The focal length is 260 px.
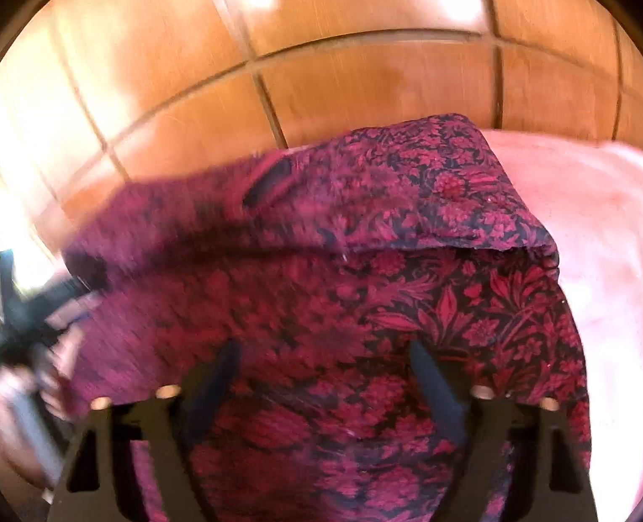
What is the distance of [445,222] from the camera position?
0.120m

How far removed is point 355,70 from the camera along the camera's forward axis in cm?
32.4

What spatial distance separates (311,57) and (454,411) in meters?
0.443

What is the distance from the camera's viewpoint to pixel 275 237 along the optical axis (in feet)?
0.551

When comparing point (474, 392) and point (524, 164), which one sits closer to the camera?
point (474, 392)

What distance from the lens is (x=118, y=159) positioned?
43.7 cm

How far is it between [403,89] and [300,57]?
170 millimetres

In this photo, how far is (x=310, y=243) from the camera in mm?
157

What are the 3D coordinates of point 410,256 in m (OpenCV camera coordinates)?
(0.051, -0.003, 0.143)

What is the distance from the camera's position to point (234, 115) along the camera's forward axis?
0.391 metres

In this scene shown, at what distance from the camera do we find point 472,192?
131mm

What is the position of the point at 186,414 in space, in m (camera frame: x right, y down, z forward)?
(-0.041, 0.045, 0.060)

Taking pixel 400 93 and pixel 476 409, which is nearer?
pixel 476 409

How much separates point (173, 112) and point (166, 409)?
0.511m

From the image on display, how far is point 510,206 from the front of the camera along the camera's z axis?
115 millimetres

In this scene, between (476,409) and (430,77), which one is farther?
(430,77)

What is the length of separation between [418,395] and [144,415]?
11.0 cm
